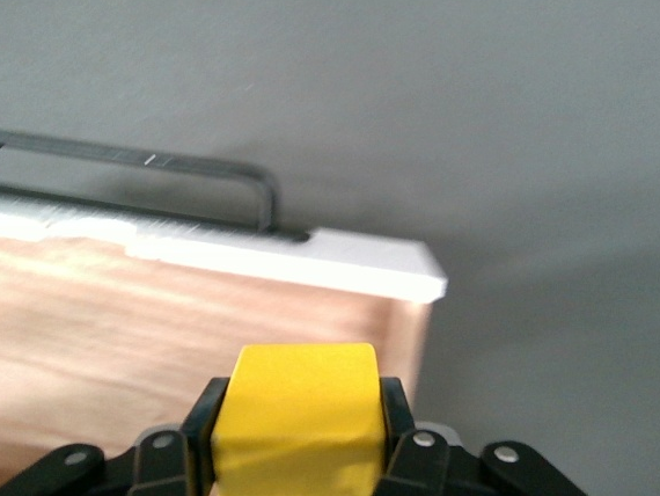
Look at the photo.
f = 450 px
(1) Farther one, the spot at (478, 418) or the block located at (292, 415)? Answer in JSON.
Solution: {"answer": "spot at (478, 418)"}
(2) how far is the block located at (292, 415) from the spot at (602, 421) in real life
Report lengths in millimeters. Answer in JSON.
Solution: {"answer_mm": 400}
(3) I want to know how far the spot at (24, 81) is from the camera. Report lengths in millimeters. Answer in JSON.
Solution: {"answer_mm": 355}
